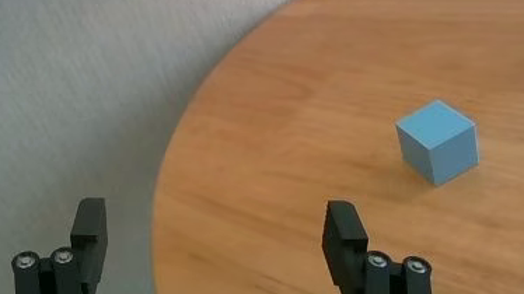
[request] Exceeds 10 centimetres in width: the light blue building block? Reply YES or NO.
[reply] NO
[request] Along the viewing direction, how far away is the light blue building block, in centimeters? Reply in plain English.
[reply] The camera sees the light blue building block at a depth of 29.8 centimetres.
